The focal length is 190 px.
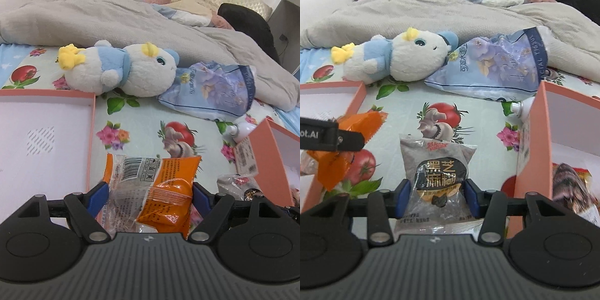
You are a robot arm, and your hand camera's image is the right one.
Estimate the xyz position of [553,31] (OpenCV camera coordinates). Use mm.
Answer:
(372, -402, 489)

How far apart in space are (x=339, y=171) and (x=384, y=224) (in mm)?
119

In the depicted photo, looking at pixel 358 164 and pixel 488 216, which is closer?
pixel 488 216

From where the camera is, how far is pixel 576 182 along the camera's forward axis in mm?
210

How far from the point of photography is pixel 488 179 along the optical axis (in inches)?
10.62

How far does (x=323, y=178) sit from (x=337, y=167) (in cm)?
1.8

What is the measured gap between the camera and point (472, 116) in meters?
0.332

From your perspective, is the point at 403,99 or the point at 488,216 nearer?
the point at 488,216

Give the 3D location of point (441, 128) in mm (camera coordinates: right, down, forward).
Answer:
(-15, -37, 317)

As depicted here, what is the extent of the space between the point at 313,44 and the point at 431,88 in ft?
1.786

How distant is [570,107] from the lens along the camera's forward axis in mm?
236

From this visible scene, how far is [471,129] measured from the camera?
0.317 metres

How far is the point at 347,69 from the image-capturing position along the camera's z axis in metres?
0.314

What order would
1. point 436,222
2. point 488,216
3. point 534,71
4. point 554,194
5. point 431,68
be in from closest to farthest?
point 488,216 → point 436,222 → point 554,194 → point 534,71 → point 431,68

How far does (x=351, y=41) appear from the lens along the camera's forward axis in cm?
45.2

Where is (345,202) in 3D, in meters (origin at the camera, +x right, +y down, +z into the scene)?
(-0.047, 0.025, 0.074)

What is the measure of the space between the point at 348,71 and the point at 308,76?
0.224m

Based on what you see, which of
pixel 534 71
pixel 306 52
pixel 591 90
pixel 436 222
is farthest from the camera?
pixel 306 52

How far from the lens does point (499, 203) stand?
0.084m

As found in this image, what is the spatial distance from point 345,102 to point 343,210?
0.346 meters

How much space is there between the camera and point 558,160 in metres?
0.285

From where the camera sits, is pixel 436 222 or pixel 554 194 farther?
pixel 554 194

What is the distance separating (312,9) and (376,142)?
1.317 metres
